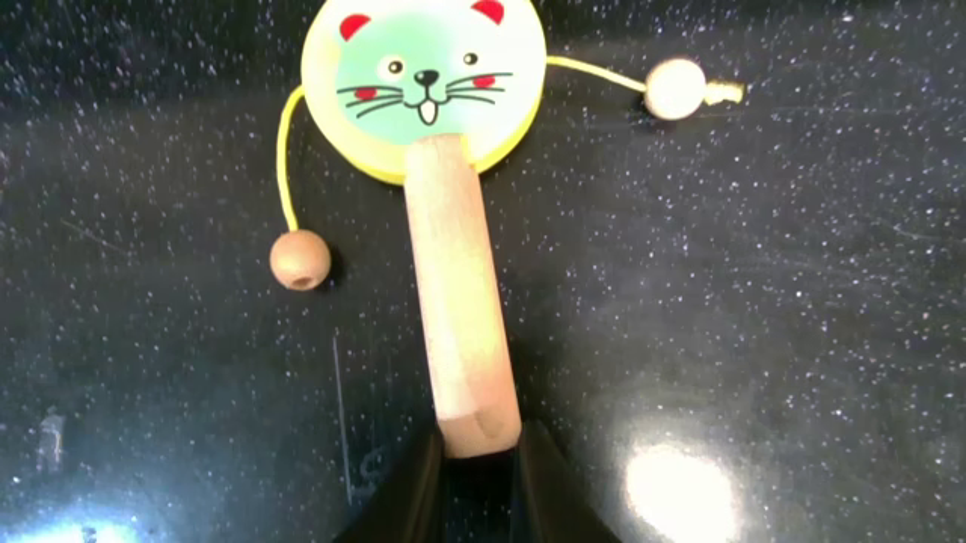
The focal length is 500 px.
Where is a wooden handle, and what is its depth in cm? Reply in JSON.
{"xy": [471, 374], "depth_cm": 8.9}
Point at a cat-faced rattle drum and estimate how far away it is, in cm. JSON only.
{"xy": [424, 68], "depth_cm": 9.3}
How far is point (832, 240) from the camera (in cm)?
10.3
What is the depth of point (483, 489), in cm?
9.9
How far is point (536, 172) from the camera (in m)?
0.106
